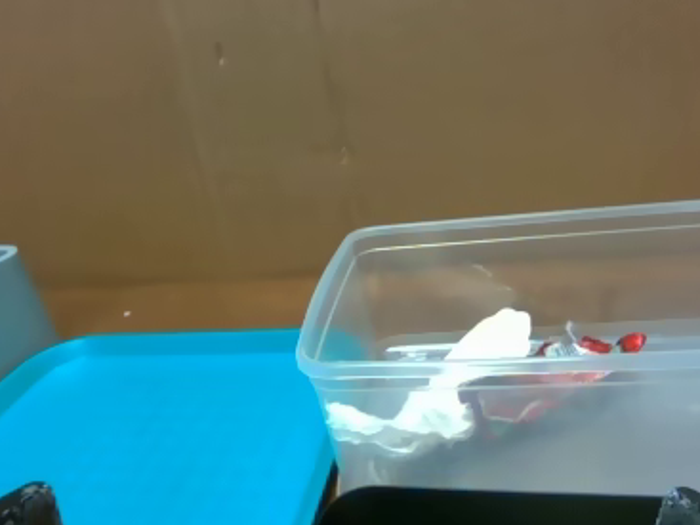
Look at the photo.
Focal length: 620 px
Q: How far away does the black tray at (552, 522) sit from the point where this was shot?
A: ~27.6 cm
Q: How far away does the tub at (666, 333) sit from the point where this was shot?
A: ~44.0 cm
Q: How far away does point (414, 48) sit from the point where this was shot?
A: ~55.5 cm
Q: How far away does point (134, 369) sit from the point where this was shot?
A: ~52.1 cm
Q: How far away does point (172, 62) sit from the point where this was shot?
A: ~60.6 cm
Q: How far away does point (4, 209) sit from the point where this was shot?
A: ~72.3 cm
